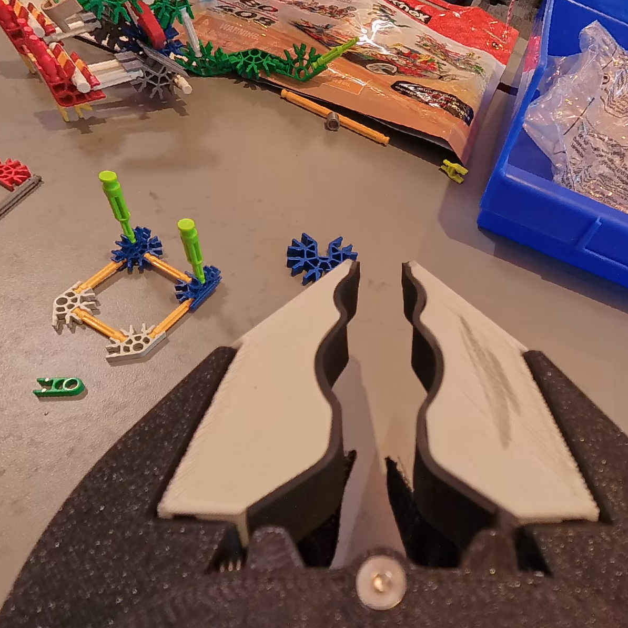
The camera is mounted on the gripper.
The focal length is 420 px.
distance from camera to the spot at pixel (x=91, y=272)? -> Roughly 21.1 cm
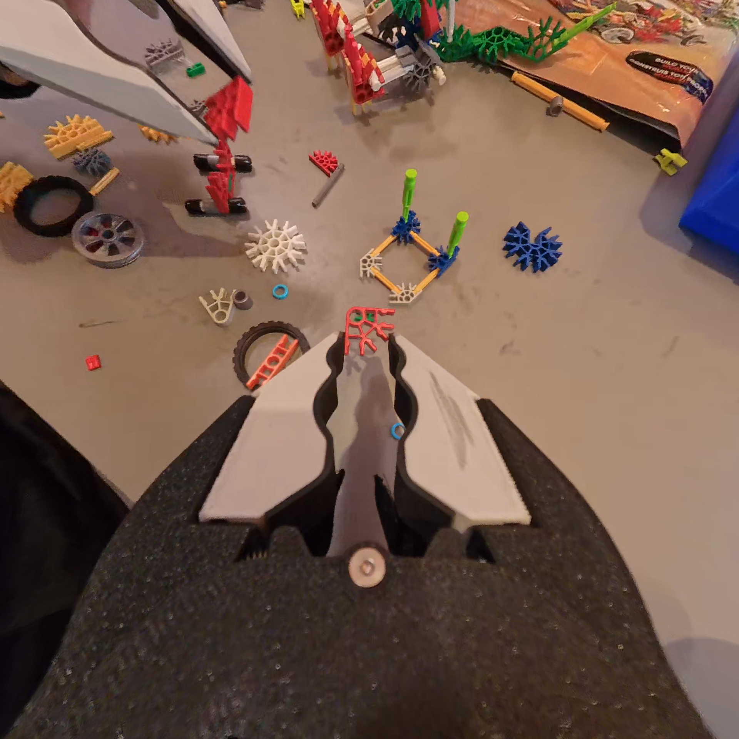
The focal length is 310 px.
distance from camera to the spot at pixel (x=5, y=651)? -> Roughly 16.4 cm
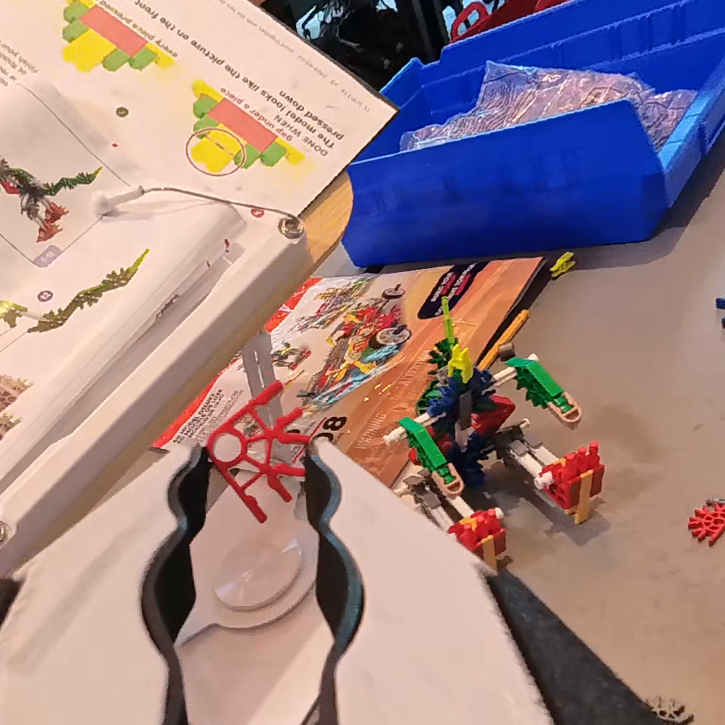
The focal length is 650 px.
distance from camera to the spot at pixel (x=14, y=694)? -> Roughly 6.3 cm
